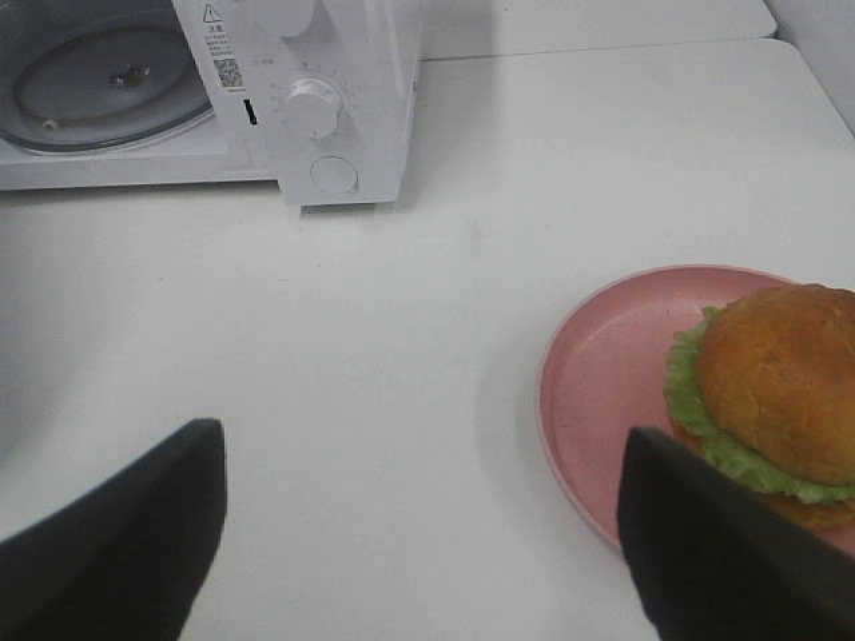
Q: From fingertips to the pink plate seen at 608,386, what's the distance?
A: It measures 29.6 centimetres.
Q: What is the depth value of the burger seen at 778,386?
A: The camera is 29.3 centimetres from the burger seen at 778,386.
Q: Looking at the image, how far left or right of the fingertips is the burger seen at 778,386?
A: Maybe 15.5 centimetres right.
